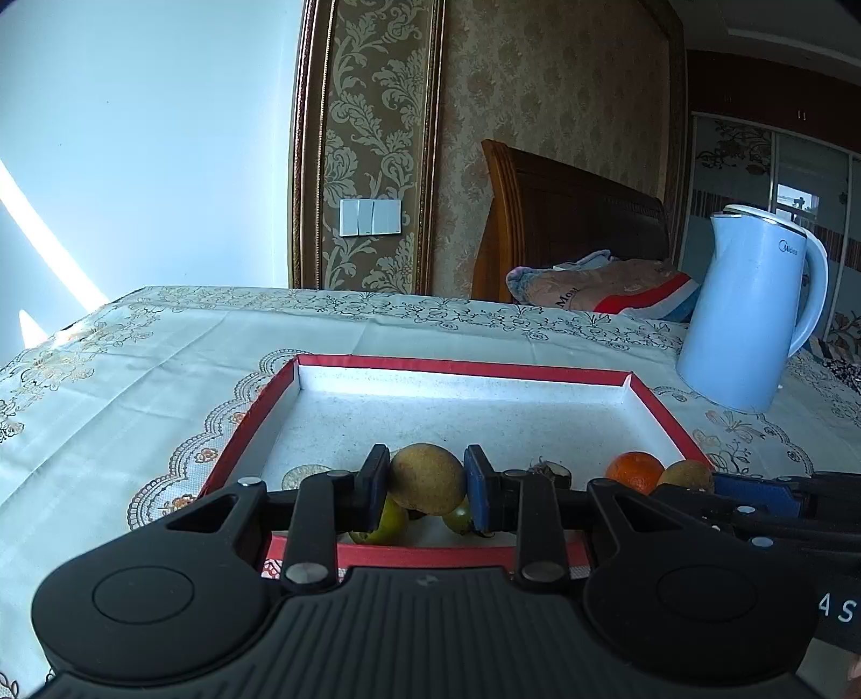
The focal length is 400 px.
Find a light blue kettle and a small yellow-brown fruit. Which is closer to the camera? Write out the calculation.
Light blue kettle: pixel (742, 333), depth ~ 35.2 cm
Small yellow-brown fruit: pixel (425, 476), depth ~ 13.7 cm
Compare the depths: 13.7 < 35.2
Closer: small yellow-brown fruit
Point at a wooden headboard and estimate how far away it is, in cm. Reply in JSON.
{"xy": [554, 212], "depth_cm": 132.7}
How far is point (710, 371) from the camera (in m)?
0.39
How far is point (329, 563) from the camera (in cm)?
6.1
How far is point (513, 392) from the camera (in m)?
0.35
